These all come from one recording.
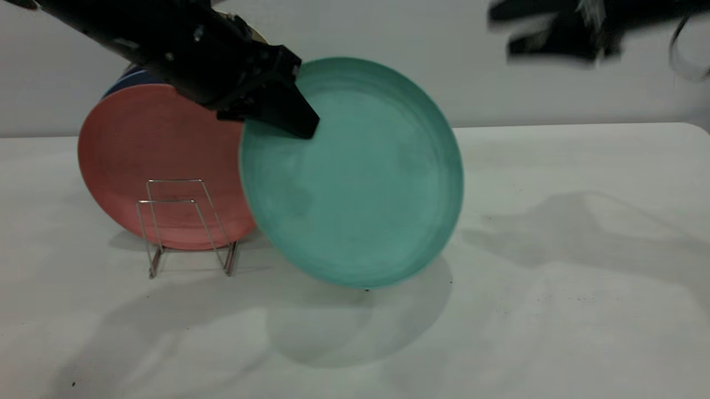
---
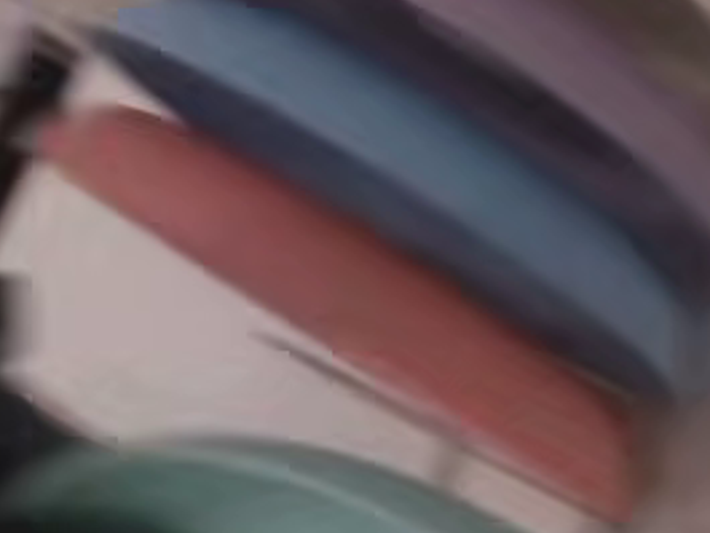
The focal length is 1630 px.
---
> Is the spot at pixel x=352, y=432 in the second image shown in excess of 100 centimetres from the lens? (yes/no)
No
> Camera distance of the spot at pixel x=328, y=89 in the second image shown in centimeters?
Somewhere near 35 centimetres.
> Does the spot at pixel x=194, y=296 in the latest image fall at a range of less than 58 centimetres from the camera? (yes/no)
No
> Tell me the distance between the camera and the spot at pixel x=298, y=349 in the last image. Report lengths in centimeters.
66 centimetres or so.
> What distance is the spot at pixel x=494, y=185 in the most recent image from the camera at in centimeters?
The camera is 36 centimetres from the spot at pixel x=494, y=185 in the most recent image.
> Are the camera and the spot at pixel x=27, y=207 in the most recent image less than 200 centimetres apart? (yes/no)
Yes
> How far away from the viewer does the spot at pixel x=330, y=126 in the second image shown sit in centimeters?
The spot at pixel x=330, y=126 in the second image shown sits about 35 centimetres away.
